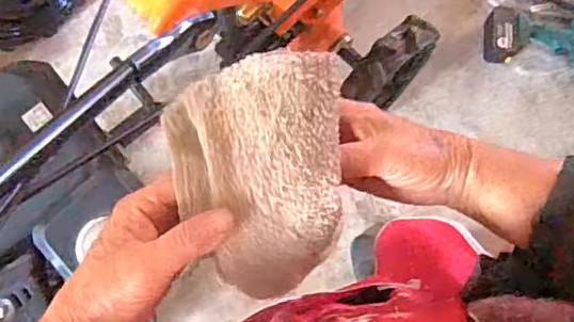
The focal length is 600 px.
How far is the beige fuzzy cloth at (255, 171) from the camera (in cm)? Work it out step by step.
Opposite edges: (255, 53), (255, 298)
True size ≈ 15.4 cm
Apparent size = 298 − 53 = 245 px
Distance = focal length × true size / apparent size = 600 × 15.4 / 245 = 37.7 cm
